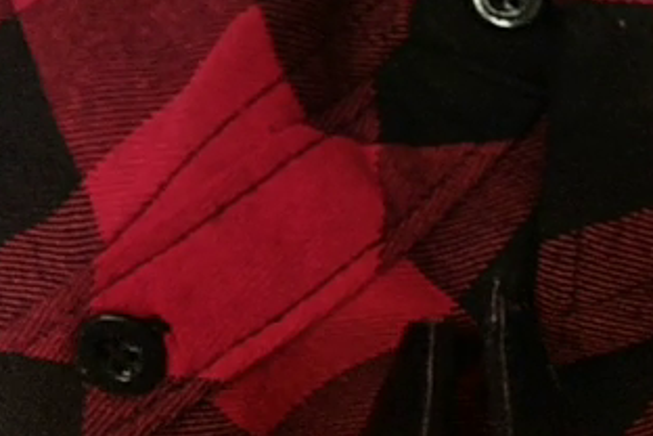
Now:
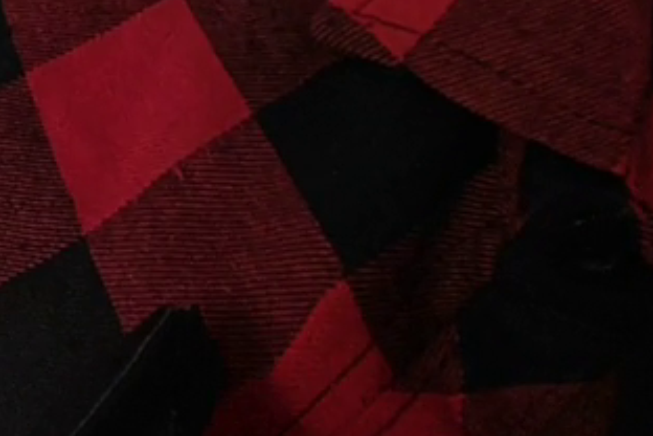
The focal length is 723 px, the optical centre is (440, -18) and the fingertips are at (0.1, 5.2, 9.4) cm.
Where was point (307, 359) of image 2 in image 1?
[214, 85]
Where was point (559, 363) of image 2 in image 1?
[479, 119]
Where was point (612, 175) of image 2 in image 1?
out of view
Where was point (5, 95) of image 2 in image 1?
out of view
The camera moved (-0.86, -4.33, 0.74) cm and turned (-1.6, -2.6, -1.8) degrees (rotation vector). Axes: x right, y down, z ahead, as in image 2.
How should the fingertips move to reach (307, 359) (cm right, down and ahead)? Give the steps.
Same point in image 1: (214, 85)
Lens distortion: too large to triangulate
Depth by eye ≈ 9.3 cm
Right of the camera ≈ -1.9 cm
Down from the camera ≈ 5.4 cm
Offset = (right, down, depth) − fingertips = (-1.9, 5.4, 9.3) − (0.1, 5.2, 9.4) = (-2.0, 0.2, -0.1) cm
Between the fingers? maybe
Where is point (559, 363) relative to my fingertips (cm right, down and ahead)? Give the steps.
Same point in image 1: (479, 119)
Lens distortion: too large to triangulate
Depth by eye ≈ 10.4 cm
Right of the camera ≈ 1.9 cm
Down from the camera ≈ 6.1 cm
Offset = (right, down, depth) − fingertips = (1.9, 6.1, 10.4) − (0.1, 5.2, 9.4) = (1.8, 0.9, 1.0) cm
Between the fingers? maybe
